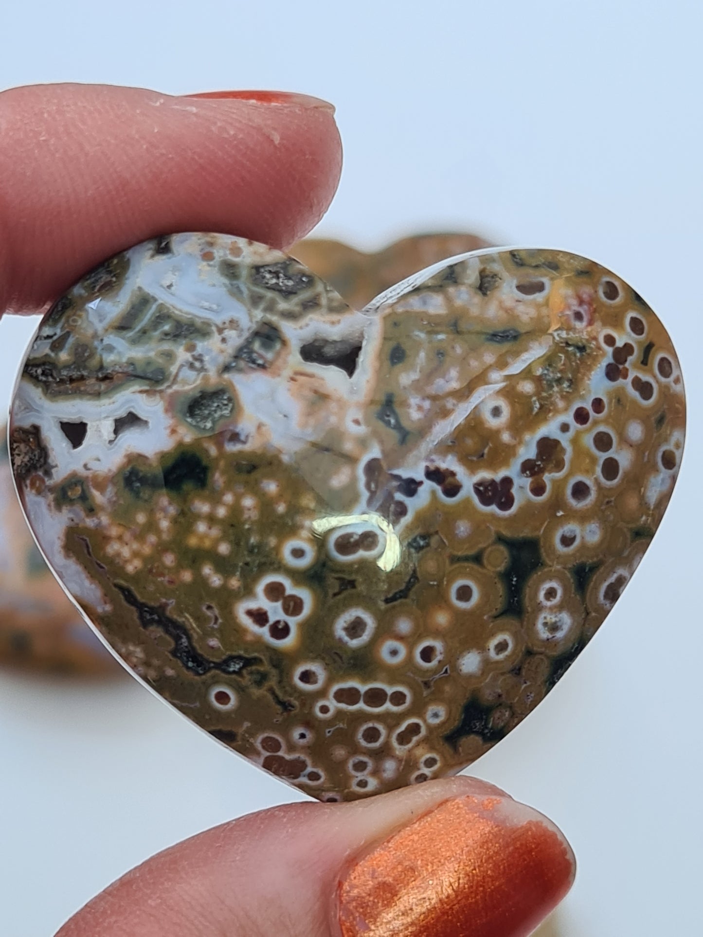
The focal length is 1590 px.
Prompt: The orbicular jasper heart located at (348, 492): how wide (m)?
Response: The physical width of the orbicular jasper heart located at (348, 492) comes out to 0.046 m.

Prompt: How far does the orbicular jasper heart located at (348, 492) lie from the point of view of this shot (m)?
Response: Looking through the camera, the orbicular jasper heart located at (348, 492) is about 0.110 m away.

